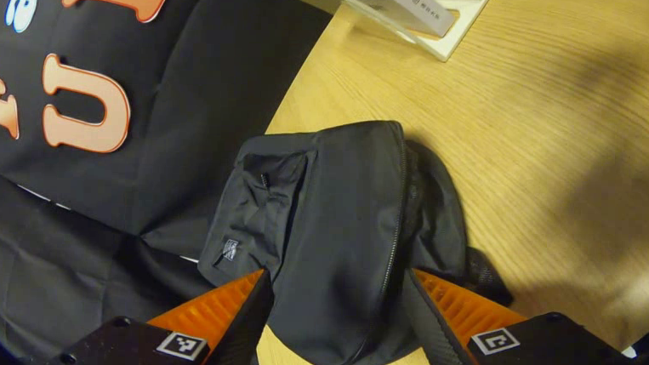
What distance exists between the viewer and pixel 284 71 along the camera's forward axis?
2.080 feet

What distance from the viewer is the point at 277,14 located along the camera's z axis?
0.511 metres

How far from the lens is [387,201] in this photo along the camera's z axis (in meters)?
0.171

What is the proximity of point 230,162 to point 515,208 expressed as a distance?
0.775 metres

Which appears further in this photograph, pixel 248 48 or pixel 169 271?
pixel 169 271

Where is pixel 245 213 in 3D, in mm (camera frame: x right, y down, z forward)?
(-122, 57, 407)

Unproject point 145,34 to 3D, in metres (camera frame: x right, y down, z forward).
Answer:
(-0.412, -0.371, 0.428)

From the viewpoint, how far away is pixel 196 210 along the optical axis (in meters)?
0.894

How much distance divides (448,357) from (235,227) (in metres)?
0.391

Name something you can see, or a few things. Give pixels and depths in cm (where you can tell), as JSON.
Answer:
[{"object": "black schoolbag", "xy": [338, 236]}, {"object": "black cloth wall", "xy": [193, 82], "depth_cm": 57.0}, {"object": "wooden table", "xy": [550, 134], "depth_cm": 12.8}]

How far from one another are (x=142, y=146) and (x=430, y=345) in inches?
32.04

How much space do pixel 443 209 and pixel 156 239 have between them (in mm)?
1056

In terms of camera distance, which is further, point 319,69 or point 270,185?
point 319,69

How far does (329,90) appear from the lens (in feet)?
1.422

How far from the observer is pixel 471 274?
0.468 ft

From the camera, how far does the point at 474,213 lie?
0.169 metres

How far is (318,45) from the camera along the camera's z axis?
57.7 centimetres

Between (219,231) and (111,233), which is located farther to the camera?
(111,233)
